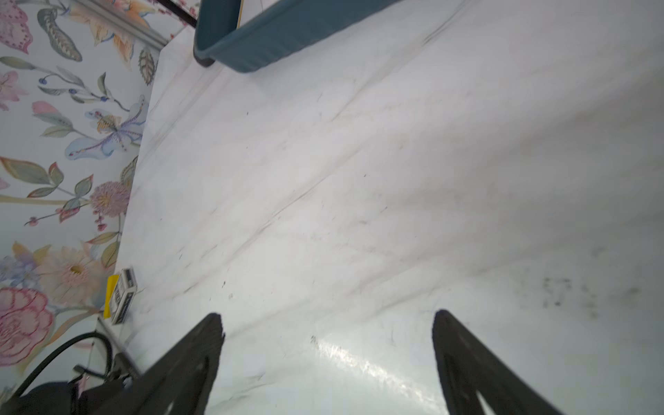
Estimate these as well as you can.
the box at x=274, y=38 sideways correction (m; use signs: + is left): 0.064
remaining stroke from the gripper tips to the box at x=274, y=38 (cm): 26.8
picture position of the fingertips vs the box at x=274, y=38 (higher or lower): lower
